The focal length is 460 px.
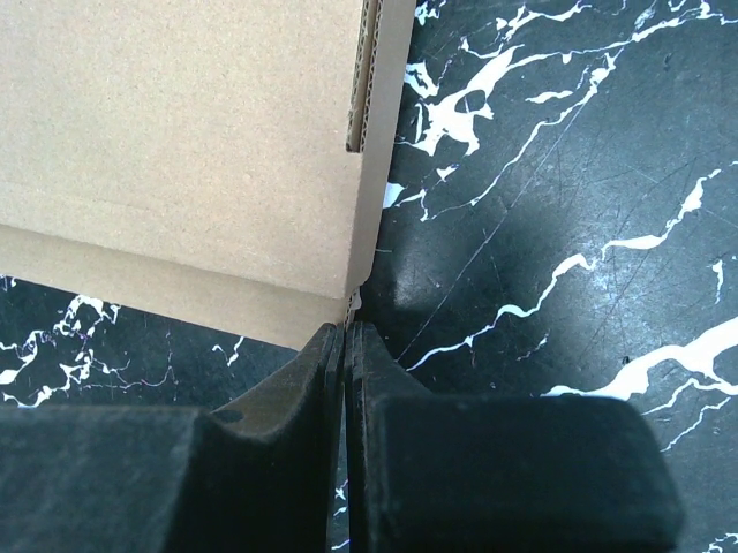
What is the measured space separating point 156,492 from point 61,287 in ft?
0.623

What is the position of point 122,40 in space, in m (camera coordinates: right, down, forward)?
(-0.072, -0.070, 0.130)

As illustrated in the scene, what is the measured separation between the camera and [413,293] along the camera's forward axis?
152mm

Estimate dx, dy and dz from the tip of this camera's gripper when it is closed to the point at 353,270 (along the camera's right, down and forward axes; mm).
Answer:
(3, -20, -19)

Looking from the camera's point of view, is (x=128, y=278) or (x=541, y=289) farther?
(x=128, y=278)

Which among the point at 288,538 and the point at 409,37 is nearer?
the point at 288,538

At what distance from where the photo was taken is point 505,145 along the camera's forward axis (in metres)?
0.138

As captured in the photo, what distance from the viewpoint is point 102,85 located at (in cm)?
13.4

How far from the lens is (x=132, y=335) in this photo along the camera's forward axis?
19.3 cm

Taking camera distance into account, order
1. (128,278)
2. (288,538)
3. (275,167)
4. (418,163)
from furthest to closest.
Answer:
(128,278) > (418,163) > (275,167) > (288,538)

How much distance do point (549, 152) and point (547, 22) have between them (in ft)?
0.124

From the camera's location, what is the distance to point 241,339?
0.176m

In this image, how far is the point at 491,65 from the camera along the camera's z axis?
0.138m

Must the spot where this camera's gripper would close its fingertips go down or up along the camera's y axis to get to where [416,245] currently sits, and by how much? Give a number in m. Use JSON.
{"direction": "up", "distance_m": 0.028}

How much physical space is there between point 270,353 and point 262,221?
62 millimetres

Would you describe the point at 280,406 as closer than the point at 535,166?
Yes

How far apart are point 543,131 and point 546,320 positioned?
2.25 inches

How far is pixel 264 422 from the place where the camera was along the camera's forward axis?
7.0 cm

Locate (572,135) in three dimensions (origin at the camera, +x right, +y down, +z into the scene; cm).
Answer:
(6.0, -4.3, 13.2)

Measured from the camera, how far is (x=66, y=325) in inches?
8.08

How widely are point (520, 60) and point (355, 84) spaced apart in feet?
0.184

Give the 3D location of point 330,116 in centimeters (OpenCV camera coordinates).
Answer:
(-1.0, -4.2, 11.7)

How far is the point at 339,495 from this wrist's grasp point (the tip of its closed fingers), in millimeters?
66

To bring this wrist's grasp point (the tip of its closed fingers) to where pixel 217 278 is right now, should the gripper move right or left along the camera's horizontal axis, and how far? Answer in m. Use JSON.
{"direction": "left", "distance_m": 0.046}

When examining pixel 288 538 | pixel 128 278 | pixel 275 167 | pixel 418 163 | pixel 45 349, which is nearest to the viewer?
pixel 288 538

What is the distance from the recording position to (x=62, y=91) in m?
0.138

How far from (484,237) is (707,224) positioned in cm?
6.0
